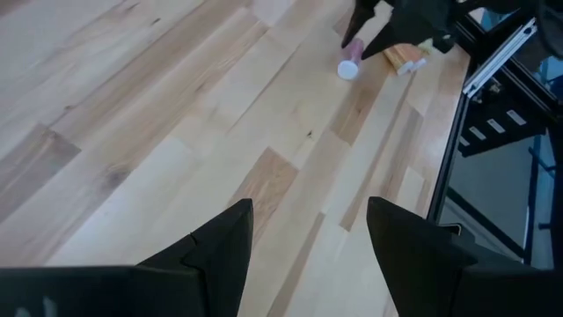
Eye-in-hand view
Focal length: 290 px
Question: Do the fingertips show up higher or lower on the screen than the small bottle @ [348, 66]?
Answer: lower

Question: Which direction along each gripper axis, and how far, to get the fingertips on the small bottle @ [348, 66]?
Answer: right: 7.8 centimetres, up: 4.4 centimetres, forward: 32.1 centimetres

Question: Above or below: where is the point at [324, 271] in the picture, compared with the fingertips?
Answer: below

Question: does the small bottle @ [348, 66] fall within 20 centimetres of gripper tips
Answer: no

